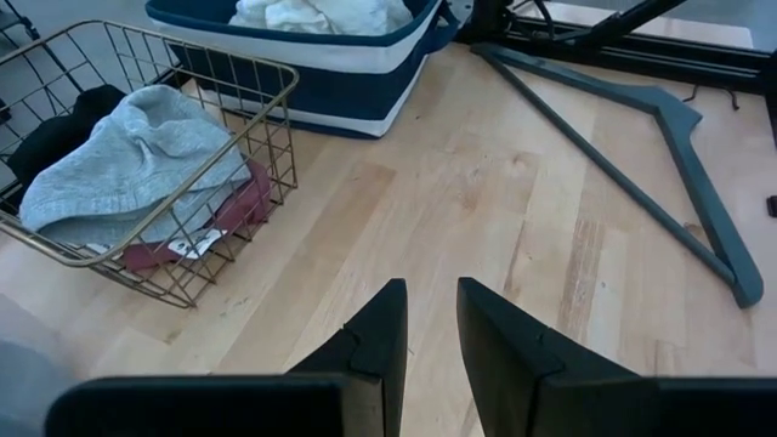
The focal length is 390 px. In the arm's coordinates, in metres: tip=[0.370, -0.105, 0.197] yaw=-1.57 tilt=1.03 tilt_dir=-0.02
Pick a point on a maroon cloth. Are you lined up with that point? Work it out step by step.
Maroon cloth: pixel (244, 208)
Going straight down, the gripper lands: below the picture
Offset right in the picture ≈ -0.145 m
Offset up in the picture ≈ 0.190 m
Picture right, in the arm's axes = (cos(yaw), sin(yaw)) = (cos(-1.57), sin(-1.57)) = (0.001, -1.000)
Picture up, in the arm's axes = (-sin(yaw), cos(yaw)) = (1.000, 0.001)
Move = offset right × picture right + offset up × picture up = -0.145 × (0.001, -1.000) + 0.190 × (1.000, 0.001) = (0.190, 0.145) m
Goal = tip + move = (0.370, -0.105) + (0.190, 0.145) = (0.560, 0.040) m
Distance to move = √(0.190² + 0.145²) = 0.239 m
Lined up (within 0.02 m)? 0.239 ≥ 0.02, so no
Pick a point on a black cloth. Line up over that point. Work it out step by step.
Black cloth: pixel (61, 134)
Going straight down, the gripper lands: below the picture
Offset right in the picture ≈ -0.308 m
Offset up in the picture ≈ 0.231 m
Picture right, in the arm's axes = (cos(yaw), sin(yaw)) = (cos(-1.57), sin(-1.57)) = (0.001, -1.000)
Picture up, in the arm's axes = (-sin(yaw), cos(yaw)) = (1.000, 0.001)
Move = offset right × picture right + offset up × picture up = -0.308 × (0.001, -1.000) + 0.231 × (1.000, 0.001) = (0.231, 0.308) m
Goal = tip + move = (0.370, -0.105) + (0.231, 0.308) = (0.601, 0.203) m
Distance to move = √(0.231² + 0.308²) = 0.385 m
Lined up before moving (within 0.02 m)? 0.385 ≥ 0.02, so no
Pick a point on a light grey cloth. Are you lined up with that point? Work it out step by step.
Light grey cloth: pixel (92, 194)
Going straight down, the gripper lands: below the picture
Offset right in the picture ≈ -0.240 m
Offset up in the picture ≈ 0.153 m
Picture right, in the arm's axes = (cos(yaw), sin(yaw)) = (cos(-1.57), sin(-1.57)) = (0.001, -1.000)
Picture up, in the arm's axes = (-sin(yaw), cos(yaw)) = (1.000, 0.001)
Move = offset right × picture right + offset up × picture up = -0.240 × (0.001, -1.000) + 0.153 × (1.000, 0.001) = (0.153, 0.240) m
Goal = tip + move = (0.370, -0.105) + (0.153, 0.240) = (0.523, 0.135) m
Distance to move = √(0.153² + 0.240²) = 0.285 m
Lined up (within 0.02 m)? 0.285 ≥ 0.02, so no
